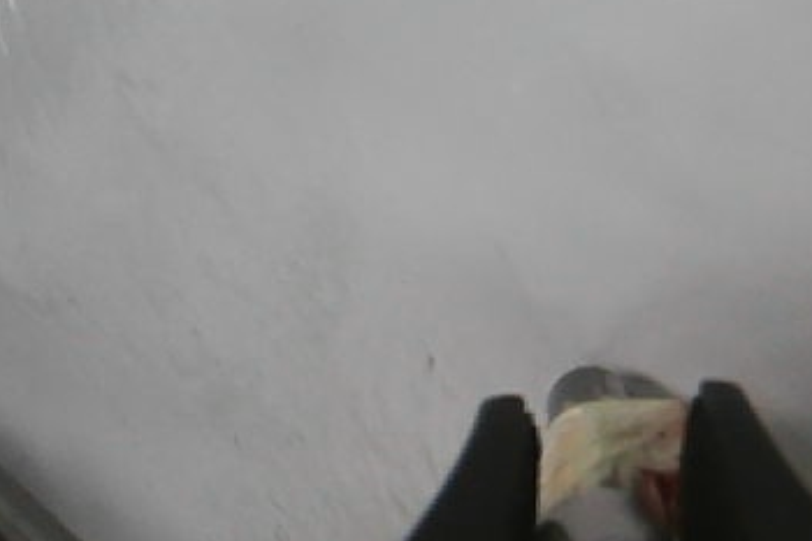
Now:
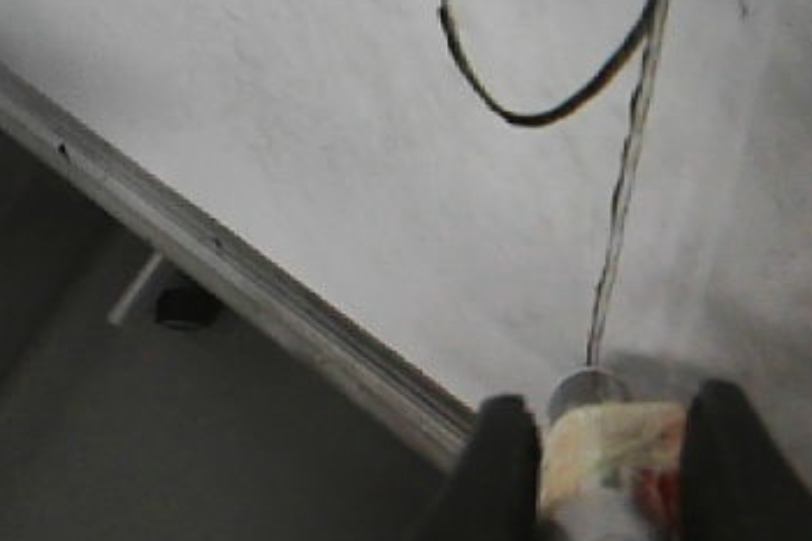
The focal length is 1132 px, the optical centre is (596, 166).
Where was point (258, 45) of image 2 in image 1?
[296, 532]
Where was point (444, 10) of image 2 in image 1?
hidden
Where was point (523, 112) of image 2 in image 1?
out of view
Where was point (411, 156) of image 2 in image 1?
out of view
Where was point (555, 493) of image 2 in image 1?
on the gripper
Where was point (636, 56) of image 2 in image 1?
out of view
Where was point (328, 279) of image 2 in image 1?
out of view
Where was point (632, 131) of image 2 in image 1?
out of view
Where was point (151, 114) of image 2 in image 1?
out of view
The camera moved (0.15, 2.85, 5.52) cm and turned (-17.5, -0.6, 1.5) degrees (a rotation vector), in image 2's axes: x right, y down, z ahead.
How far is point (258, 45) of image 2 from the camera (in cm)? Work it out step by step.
Match in image 1: (296, 532)
Lens distortion: small
Corrected for the turn = (296, 532) rotated by (17.5, 0.6, -1.5) degrees = (328, 181)
Shift in y = 181 - 45 = 136 px
Pixels from centre = 181 - 166 = 15 px
Depth = (focal length × move down - pixels from centre × move ahead) / shift = (1132 × 2.85 - 15 × 5.52) / 136 = (3226.2 - 82.8) / 136 = 3143.4 / 136 = 23.1 cm
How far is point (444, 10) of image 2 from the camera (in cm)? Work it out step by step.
Match in image 1: hidden, so can't triangulate
Depth by eye ≈ 20.2 cm
